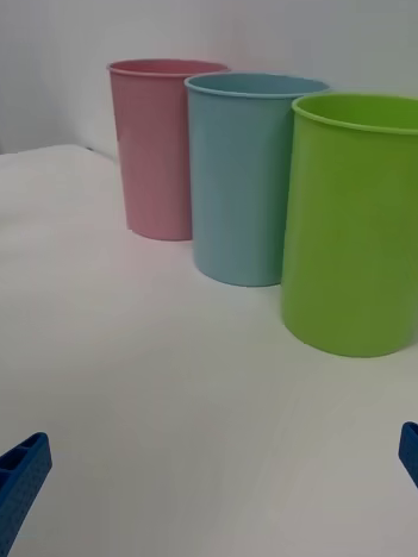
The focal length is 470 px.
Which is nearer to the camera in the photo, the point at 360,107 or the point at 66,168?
the point at 360,107

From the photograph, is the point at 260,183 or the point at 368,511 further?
the point at 260,183

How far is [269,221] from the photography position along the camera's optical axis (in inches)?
21.10

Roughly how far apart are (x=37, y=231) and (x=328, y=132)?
492 millimetres

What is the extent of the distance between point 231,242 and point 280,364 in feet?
0.55

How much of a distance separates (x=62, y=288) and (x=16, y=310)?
2.47 inches

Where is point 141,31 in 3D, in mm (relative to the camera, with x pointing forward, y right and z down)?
(804, -113, -410)

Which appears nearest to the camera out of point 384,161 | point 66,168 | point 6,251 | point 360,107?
point 384,161

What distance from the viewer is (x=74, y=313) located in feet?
1.73

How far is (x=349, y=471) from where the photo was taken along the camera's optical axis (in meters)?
0.34

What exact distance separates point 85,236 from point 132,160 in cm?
13.9

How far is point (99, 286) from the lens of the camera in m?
0.58

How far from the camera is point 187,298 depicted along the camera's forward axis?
1.828 feet

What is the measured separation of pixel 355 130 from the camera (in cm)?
35.7

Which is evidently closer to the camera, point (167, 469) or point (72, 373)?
point (167, 469)

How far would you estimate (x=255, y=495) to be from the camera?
0.33 meters

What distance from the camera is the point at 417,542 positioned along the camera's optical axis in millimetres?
294

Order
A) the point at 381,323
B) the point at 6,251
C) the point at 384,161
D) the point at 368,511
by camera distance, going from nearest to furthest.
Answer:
1. the point at 368,511
2. the point at 384,161
3. the point at 381,323
4. the point at 6,251

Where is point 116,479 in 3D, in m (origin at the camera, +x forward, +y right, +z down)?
(0.338, -0.069, 0.148)

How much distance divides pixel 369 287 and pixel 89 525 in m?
0.30

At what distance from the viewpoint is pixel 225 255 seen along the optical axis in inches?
22.31

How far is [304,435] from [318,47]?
44.6cm

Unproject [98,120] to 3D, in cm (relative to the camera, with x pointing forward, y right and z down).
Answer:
(101.4, -23.3, -33.2)
